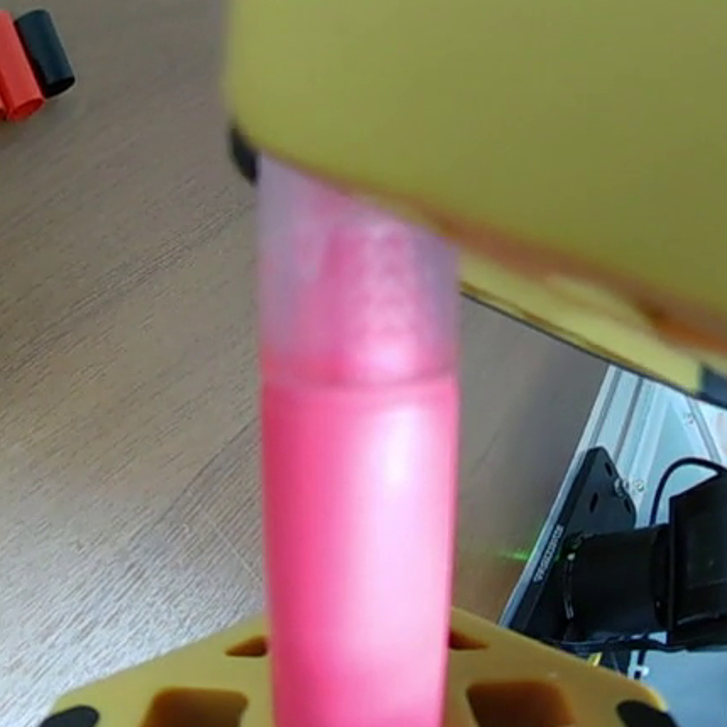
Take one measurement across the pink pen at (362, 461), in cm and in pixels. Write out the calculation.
True size ≈ 1.4 cm
Edges: (264, 461), (455, 461)
Size in pixels = 455 − 264 = 191 px
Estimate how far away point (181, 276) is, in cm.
25.7
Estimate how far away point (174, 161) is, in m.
0.272
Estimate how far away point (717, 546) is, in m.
0.281
